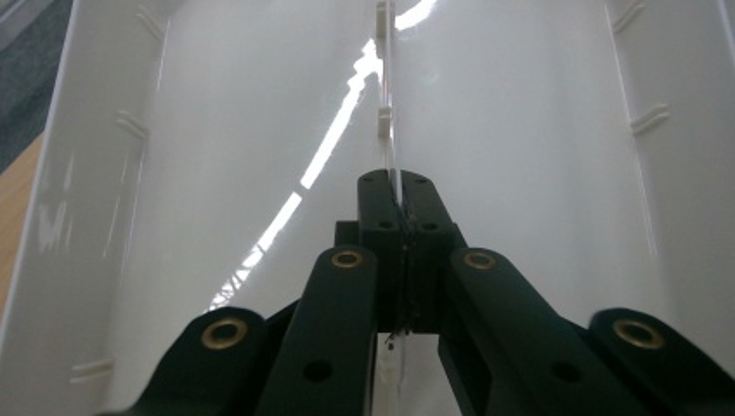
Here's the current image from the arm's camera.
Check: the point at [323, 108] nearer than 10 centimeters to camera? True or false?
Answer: False.
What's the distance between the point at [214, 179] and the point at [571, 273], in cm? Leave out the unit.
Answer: 17.0
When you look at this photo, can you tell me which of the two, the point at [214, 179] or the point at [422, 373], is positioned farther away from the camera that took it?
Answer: point at [214, 179]
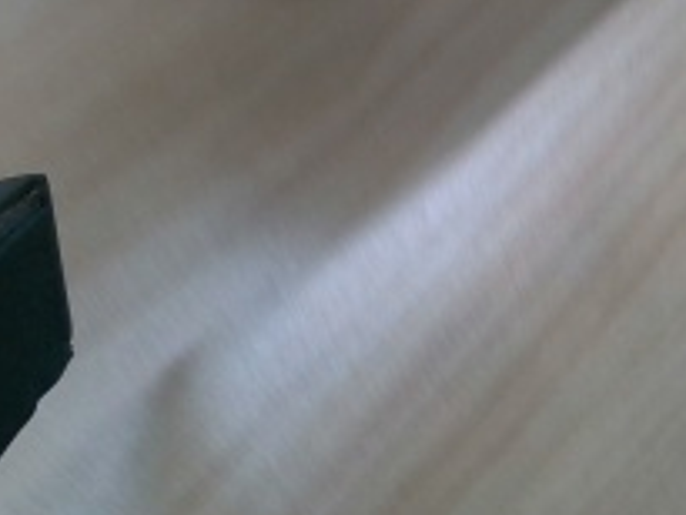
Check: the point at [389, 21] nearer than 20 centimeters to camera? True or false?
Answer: True.
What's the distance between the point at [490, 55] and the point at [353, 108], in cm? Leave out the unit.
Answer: 3.2
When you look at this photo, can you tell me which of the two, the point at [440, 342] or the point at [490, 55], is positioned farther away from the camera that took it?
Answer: point at [490, 55]
